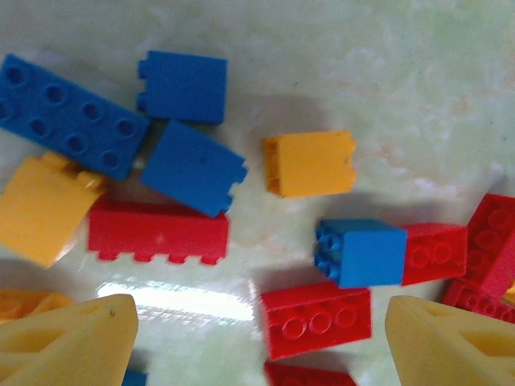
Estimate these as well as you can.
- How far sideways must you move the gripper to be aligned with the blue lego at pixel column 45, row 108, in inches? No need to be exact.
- Something like 4 in left.
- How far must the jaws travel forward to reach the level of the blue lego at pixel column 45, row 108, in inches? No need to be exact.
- Something like 3 in.
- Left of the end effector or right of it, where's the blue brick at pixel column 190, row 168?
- Left for the blue brick at pixel column 190, row 168.
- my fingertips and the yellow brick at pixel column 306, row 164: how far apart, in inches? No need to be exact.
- About 3 in.
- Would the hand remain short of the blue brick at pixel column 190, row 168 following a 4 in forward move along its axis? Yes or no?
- No.
